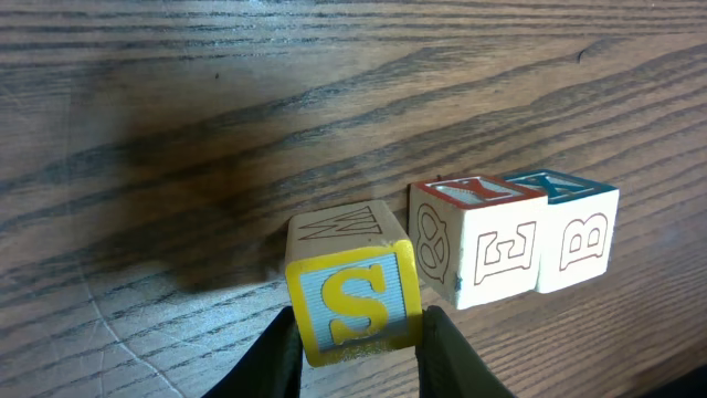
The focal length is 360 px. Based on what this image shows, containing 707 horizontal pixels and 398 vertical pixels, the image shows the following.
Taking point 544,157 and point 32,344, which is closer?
point 32,344

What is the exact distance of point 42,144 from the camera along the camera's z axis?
0.267 ft

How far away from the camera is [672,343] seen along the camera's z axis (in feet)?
0.706

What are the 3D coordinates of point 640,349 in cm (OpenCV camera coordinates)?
(16.4, 8.6, 20.4)

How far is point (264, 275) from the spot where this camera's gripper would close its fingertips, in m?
0.032

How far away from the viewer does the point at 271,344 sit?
72mm

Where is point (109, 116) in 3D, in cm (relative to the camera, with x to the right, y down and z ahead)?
(-5.8, -2.0, 8.4)

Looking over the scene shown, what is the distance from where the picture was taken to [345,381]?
133 millimetres

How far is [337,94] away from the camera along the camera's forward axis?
0.102 m

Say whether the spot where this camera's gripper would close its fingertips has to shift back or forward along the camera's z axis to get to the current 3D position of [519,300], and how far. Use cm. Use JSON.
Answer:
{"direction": "forward", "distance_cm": 6.0}

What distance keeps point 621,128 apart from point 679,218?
0.247ft

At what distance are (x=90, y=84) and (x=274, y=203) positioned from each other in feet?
0.170

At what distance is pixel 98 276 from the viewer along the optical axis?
0.093 m

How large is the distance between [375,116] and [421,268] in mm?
51

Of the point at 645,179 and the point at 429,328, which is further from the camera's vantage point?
the point at 645,179

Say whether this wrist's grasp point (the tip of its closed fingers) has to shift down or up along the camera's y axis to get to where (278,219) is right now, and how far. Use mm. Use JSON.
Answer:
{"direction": "up", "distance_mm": 28}

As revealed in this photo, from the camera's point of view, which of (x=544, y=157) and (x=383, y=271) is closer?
(x=383, y=271)

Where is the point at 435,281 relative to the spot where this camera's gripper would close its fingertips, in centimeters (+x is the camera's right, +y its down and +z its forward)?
(2.6, -0.9, 1.5)

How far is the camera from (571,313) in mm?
171

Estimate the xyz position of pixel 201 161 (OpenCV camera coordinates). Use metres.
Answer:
(-0.040, -0.010, 0.094)

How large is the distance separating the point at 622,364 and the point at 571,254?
0.144m

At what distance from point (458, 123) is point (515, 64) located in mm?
28

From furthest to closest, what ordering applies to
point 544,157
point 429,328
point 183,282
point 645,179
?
1. point 645,179
2. point 544,157
3. point 183,282
4. point 429,328

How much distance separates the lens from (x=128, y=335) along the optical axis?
100 millimetres

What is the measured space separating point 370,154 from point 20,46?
0.086m

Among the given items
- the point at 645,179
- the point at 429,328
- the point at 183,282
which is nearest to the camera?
the point at 429,328

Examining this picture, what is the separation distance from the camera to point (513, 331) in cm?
15.9
